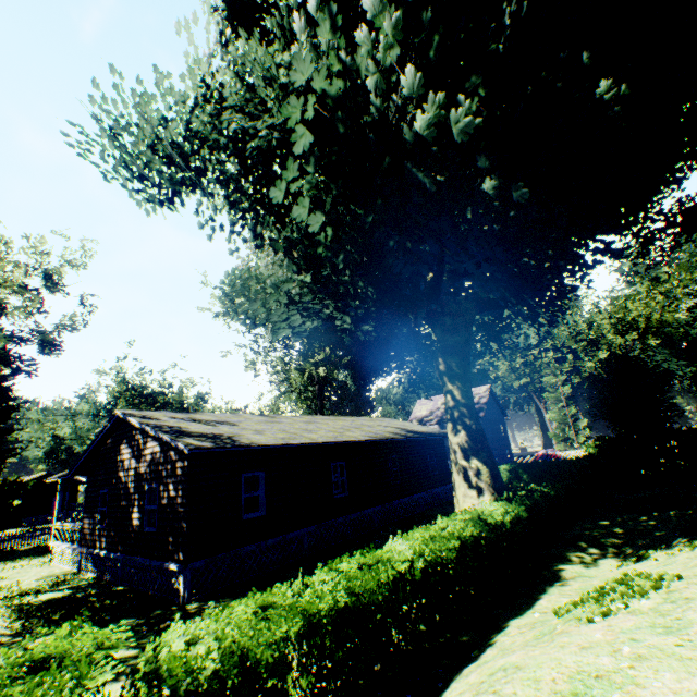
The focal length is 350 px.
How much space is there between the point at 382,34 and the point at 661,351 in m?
83.1

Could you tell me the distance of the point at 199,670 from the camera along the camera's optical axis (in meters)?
3.69

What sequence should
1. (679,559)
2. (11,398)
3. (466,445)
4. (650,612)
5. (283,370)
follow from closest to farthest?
(650,612) → (679,559) → (466,445) → (11,398) → (283,370)

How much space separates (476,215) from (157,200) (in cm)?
1142

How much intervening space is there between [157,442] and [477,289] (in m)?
12.6

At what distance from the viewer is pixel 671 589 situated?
4484mm

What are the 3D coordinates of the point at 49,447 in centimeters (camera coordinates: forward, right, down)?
(6319, -5420, 1787)

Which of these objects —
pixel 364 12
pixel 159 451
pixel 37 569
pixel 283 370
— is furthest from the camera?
pixel 283 370

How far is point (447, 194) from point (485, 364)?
78.4 meters

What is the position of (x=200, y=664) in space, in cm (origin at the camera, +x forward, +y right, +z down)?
(386, -163, 350)

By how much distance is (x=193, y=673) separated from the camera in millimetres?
3723

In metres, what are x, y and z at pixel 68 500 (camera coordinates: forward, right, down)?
(53.56, -43.10, 23.35)

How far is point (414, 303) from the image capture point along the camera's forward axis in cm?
1097

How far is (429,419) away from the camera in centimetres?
4869

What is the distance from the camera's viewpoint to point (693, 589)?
168 inches

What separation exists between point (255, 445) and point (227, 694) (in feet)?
28.8

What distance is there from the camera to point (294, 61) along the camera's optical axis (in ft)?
20.4

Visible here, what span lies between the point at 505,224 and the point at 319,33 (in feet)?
23.0

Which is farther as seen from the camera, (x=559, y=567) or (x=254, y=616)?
(x=559, y=567)

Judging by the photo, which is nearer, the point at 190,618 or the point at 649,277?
the point at 190,618

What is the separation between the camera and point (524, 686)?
3.72 metres

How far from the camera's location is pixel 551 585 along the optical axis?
28.5 feet

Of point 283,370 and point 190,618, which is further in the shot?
point 283,370
